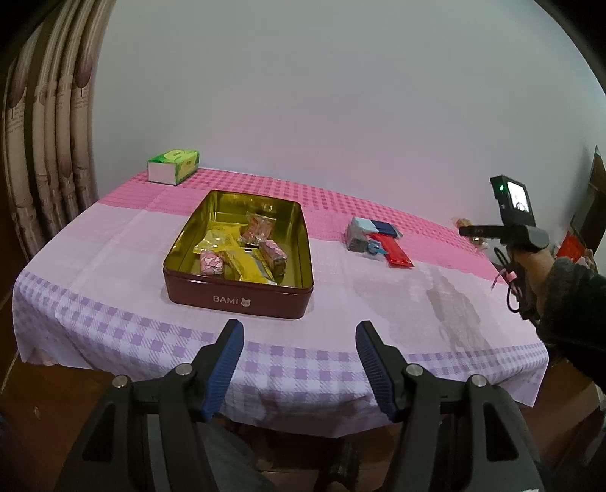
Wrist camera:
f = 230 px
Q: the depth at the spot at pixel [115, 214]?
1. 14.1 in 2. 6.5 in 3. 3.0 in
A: 1
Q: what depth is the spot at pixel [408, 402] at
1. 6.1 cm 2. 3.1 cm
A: 1
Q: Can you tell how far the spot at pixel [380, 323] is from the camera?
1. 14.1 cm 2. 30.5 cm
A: 2
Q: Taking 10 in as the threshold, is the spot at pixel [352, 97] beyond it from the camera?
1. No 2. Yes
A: 2
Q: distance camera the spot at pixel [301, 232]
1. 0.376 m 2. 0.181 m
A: 1
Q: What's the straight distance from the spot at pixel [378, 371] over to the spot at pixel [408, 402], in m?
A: 0.020 m
